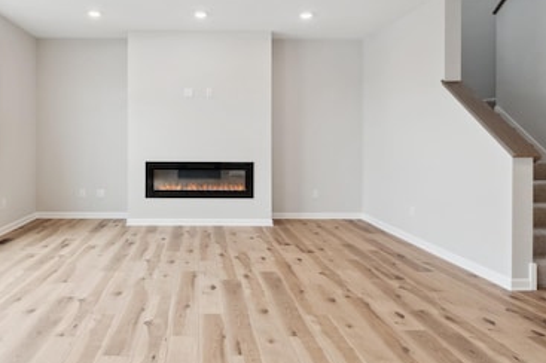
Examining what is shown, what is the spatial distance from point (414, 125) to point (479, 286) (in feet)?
6.00

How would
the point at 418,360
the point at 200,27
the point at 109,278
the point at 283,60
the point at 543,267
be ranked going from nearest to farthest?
1. the point at 418,360
2. the point at 109,278
3. the point at 543,267
4. the point at 200,27
5. the point at 283,60

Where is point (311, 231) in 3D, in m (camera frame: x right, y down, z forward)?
(0.43, 0.62, 4.91)

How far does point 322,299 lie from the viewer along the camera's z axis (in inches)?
111

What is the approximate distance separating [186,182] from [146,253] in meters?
1.52

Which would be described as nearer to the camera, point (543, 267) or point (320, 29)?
point (543, 267)

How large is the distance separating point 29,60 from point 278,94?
3.73 metres

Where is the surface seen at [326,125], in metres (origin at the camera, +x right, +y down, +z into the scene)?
(0.74, -0.89, 5.57)

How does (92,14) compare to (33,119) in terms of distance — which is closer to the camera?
(92,14)

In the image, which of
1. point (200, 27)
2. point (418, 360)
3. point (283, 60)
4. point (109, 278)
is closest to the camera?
point (418, 360)

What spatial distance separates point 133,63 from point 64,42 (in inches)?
49.9

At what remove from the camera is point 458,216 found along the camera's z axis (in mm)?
3827

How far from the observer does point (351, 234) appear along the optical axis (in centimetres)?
486

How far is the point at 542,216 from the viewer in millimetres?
3900

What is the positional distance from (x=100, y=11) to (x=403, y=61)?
12.2ft

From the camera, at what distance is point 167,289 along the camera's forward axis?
275 cm

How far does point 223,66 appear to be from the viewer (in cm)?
474

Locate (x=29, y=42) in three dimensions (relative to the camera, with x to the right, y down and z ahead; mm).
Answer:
(-3519, -2003, 4259)

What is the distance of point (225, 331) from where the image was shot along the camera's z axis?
224 cm

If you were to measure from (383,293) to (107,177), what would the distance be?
12.8 ft

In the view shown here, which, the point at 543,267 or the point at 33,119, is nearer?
the point at 543,267

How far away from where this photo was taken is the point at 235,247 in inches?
157

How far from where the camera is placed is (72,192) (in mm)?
4842
